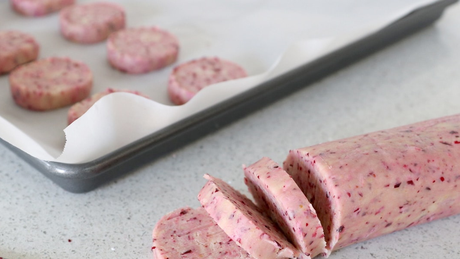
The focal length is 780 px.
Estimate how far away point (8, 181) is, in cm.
42.7
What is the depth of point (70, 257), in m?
0.376
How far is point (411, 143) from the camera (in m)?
0.369
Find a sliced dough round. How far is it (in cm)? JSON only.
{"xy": [286, 206], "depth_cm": 34.6}
